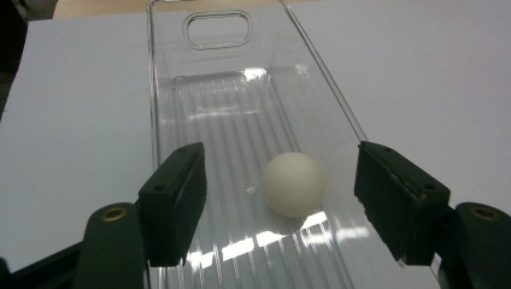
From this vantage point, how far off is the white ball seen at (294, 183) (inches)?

6.2

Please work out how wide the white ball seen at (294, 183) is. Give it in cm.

3.9

